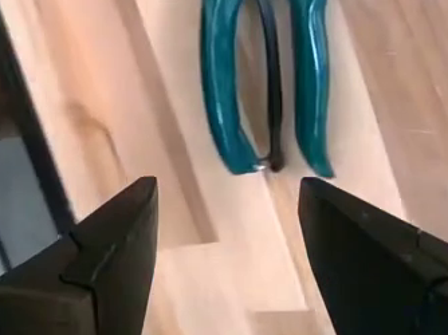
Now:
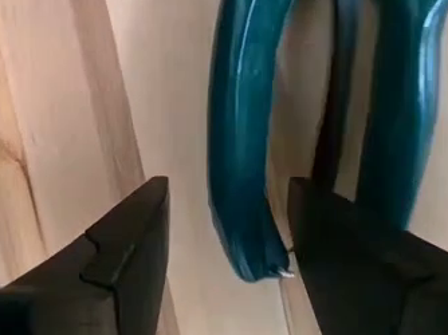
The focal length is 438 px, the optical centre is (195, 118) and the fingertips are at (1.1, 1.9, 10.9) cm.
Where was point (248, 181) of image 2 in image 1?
[231, 132]
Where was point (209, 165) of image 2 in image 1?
[208, 121]
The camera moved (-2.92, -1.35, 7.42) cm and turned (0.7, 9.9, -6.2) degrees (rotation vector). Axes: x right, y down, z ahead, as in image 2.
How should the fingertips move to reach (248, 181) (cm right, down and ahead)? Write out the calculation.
In image 1: (231, 132)
Lens distortion: small
With the camera's turn undone = (231, 132) rotated by (-0.7, -9.9, 6.2) degrees = (153, 137)
Parallax in x = 153 - 248 = -95 px
Pixels from centre = 153 - 195 = -42 px
Depth = (focal length · move right - pixels from centre · move ahead) / parallax = (438 · (-2.92) - (-42) · 7.42) / (-95) = (-1278.96 - (-311.64)) / (-95) = -967.32 / (-95) = 10.2 cm
Right of the camera = (x - centre x) · depth / focal length = (248 - 195) · 10.2 / 438 = 1.2 cm
Down from the camera = (y - centre y) · depth / focal length = (181 - 118) · 10.2 / 438 = 1.5 cm
From the fingertips = (right, down, depth) - fingertips = (1.2, 1.5, 10.2) - (1.1, 1.9, 10.9) = (0.1, -0.4, -0.7) cm
Would closing now pinch that exact spot? yes
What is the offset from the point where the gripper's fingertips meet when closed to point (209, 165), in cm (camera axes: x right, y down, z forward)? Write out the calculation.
In image 1: (208, 121)
Lens distortion: small
With the camera's turn undone = (208, 121) rotated by (-0.7, -9.9, 6.2) degrees = (131, 124)
Parallax in x = 131 - 209 = -78 px
Pixels from centre = 131 - 195 = -64 px
Depth = (focal length · move right - pixels from centre · move ahead) / parallax = (438 · (-2.92) - (-64) · 7.42) / (-78) = (-1278.96 - (-474.88)) / (-78) = -804.08 / (-78) = 10.3 cm
Right of the camera = (x - centre x) · depth / focal length = (209 - 195) · 10.3 / 438 = 0.3 cm
Down from the camera = (y - centre y) · depth / focal length = (165 - 118) · 10.3 / 438 = 1.1 cm
From the fingertips = (right, down, depth) - fingertips = (0.3, 1.1, 10.3) - (1.1, 1.9, 10.9) = (-0.8, -0.8, -0.6) cm
Would closing now pinch that exact spot? yes
